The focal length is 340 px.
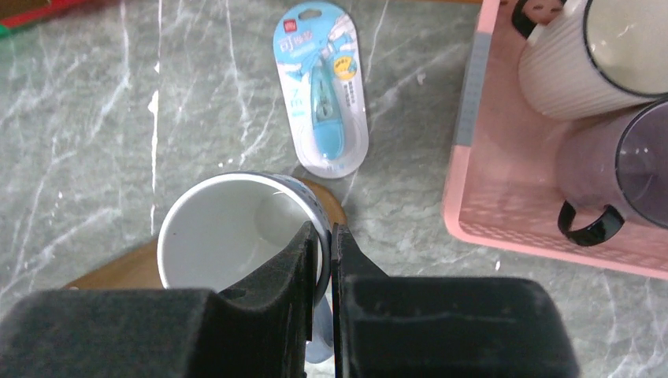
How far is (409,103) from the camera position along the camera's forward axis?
0.32m

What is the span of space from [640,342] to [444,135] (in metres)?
0.26

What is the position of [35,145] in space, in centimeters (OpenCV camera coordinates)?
(-31.3, -4.3, 34.7)

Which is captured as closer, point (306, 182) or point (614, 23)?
point (614, 23)

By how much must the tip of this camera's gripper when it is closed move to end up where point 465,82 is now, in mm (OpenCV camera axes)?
(94, -93, 92)

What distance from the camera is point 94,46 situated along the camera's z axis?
341mm

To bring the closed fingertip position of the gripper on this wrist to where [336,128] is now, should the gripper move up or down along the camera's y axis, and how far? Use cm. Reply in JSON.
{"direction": "up", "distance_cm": 7.1}

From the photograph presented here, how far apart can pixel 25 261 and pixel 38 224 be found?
41mm

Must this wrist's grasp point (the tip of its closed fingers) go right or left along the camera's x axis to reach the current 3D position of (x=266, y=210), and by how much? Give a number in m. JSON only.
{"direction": "left", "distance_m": 0.039}

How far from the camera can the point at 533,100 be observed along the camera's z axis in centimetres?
29.3

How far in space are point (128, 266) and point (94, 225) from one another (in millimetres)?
71

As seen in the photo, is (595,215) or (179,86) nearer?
(595,215)

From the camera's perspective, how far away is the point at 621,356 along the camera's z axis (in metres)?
0.31

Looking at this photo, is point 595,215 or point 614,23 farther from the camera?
point 595,215

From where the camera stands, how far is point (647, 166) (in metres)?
0.29

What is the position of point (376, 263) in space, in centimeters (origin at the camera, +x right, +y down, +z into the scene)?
(3.5, 7.2, 32.3)

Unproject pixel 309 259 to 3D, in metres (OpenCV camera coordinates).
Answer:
(-0.010, 0.022, 0.106)

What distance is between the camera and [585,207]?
267 mm

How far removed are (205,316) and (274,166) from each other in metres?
0.30

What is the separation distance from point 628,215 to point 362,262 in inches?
9.17

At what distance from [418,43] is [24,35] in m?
0.40

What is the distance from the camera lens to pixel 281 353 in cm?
5.8

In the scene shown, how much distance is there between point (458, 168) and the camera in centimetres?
23.5

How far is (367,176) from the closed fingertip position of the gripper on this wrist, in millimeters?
178

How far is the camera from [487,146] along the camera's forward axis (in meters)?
0.31

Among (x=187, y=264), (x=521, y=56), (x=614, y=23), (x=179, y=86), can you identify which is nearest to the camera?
(x=187, y=264)

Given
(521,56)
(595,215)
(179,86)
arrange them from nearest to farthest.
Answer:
(595,215), (521,56), (179,86)
